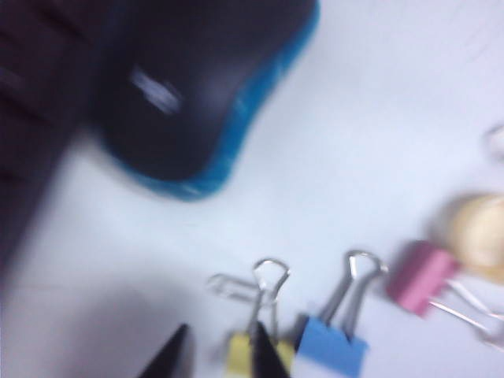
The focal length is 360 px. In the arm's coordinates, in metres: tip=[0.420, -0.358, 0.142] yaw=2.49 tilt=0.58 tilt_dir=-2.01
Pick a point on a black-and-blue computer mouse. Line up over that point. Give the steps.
Black-and-blue computer mouse: pixel (190, 70)
Where the gripper would land: (253, 291)
Error right in the picture ≈ -0.012 m
Error up in the picture ≈ 0.072 m
Picture right, in the arm's axes = (cos(yaw), sin(yaw)) = (cos(2.49), sin(2.49)) = (-0.795, 0.606)
Picture up, in the arm's axes = (-sin(yaw), cos(yaw)) = (-0.606, -0.795)
Move = error right · picture right + error up · picture up = -0.012 · (-0.795, 0.606) + 0.072 · (-0.606, -0.795) = (-0.034, -0.065) m
New position = tip + move = (0.420, -0.358) + (-0.034, -0.065) = (0.386, -0.423) m
Distance to move = √((-0.034)² + (-0.065)²) = 0.073 m
Lined up already (within 0.02 m)? 0.073 ≥ 0.02, so no
